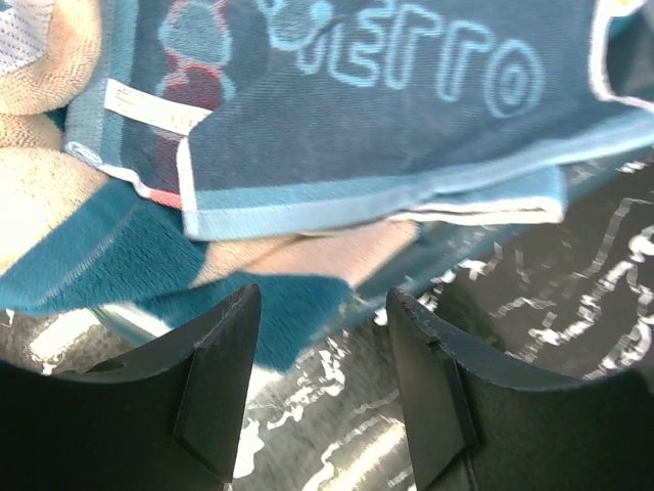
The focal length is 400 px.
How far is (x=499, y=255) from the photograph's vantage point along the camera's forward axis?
0.912ft

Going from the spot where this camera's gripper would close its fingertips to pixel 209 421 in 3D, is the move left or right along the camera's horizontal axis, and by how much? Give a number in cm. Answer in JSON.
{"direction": "left", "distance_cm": 2.5}

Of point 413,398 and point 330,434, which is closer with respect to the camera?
point 413,398

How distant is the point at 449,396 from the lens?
76 mm

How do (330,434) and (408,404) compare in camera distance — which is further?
(330,434)

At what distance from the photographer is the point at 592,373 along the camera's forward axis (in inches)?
11.72

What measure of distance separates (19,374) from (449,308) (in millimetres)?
263

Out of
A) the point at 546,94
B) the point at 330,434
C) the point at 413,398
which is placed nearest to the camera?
the point at 413,398

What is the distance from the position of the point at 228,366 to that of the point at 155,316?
0.074 m

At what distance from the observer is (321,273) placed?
0.587ft

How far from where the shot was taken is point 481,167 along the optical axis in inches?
8.07

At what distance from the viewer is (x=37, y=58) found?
0.160m

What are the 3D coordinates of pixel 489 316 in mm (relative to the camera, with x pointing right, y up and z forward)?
(114, -48, 280)

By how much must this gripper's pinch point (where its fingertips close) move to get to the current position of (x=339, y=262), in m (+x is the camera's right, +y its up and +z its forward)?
(0.007, 0.013, 0.032)

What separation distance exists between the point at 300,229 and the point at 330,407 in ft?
0.447

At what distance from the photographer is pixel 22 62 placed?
154mm

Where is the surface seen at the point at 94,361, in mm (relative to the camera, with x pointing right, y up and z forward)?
(-143, -69, 241)

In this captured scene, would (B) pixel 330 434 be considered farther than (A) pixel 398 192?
Yes

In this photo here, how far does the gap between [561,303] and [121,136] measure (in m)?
0.302

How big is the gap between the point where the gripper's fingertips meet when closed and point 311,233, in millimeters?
59

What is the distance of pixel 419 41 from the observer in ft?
0.718

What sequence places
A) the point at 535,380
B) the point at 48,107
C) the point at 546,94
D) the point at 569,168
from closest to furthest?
the point at 535,380
the point at 48,107
the point at 569,168
the point at 546,94

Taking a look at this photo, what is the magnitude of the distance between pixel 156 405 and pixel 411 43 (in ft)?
0.723

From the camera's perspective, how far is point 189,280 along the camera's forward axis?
0.178m

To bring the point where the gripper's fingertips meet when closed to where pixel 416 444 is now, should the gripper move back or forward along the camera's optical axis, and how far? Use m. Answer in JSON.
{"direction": "back", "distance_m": 0.045}

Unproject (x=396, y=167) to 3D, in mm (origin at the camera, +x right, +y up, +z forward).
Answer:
(37, 44, 213)

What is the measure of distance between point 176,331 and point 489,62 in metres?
0.222
